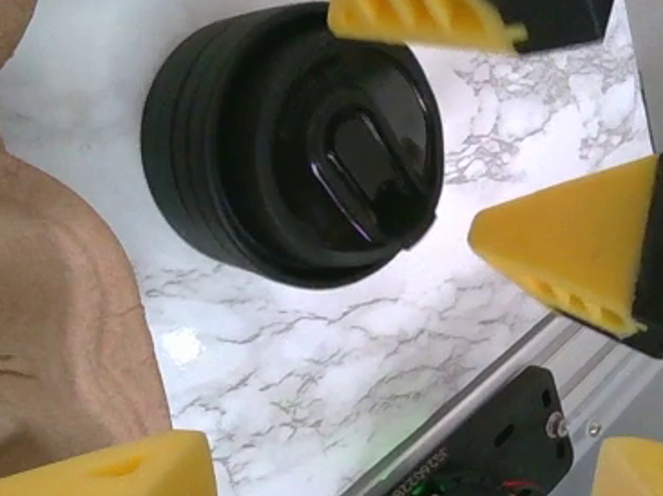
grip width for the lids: 9.6 centimetres
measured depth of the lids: 19.7 centimetres
